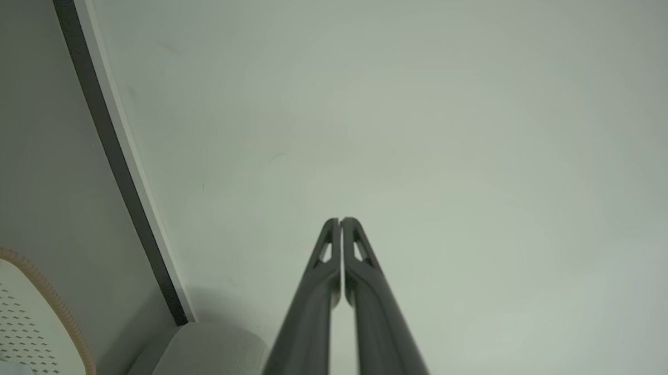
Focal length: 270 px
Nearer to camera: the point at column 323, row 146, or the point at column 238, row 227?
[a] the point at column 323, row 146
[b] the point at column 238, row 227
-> a
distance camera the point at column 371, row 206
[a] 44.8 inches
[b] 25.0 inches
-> b
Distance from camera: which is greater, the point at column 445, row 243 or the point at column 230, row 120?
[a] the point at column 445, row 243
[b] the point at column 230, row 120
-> a
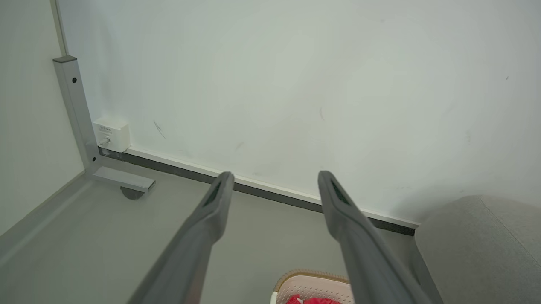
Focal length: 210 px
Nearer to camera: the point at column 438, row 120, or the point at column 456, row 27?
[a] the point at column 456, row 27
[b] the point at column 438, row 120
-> a
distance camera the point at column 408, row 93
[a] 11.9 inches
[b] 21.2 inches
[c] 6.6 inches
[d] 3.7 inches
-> b
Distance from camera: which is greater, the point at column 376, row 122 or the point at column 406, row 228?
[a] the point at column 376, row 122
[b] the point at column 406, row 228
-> b
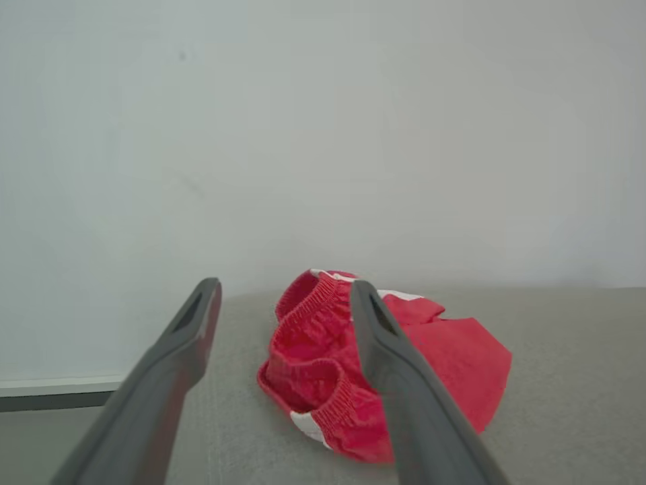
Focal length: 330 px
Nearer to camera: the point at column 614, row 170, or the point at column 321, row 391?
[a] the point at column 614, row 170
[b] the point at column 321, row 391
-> b
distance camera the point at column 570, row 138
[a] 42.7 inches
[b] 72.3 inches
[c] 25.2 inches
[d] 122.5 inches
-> c
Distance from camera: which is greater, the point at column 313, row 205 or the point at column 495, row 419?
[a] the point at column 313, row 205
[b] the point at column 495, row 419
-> a
